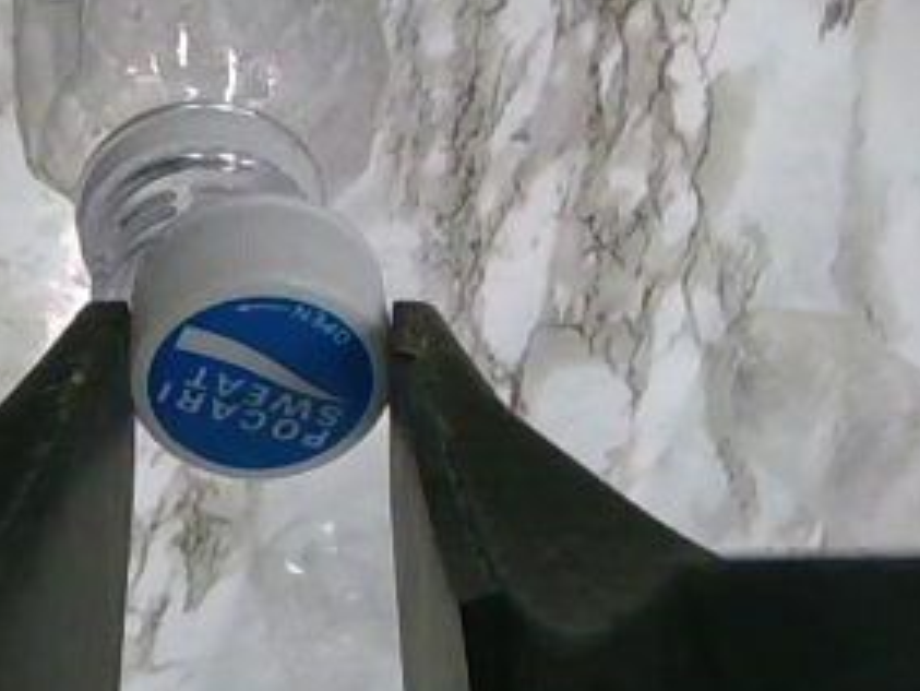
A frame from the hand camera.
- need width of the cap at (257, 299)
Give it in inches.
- About 1.0 inches, judging by the image.
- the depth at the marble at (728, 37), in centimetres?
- Estimated at 45.1 centimetres.
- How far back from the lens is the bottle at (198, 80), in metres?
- The depth is 0.171 metres.
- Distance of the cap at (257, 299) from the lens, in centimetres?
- Roughly 13.2 centimetres from the viewpoint.
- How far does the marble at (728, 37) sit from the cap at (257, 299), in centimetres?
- 35.7 centimetres or so.
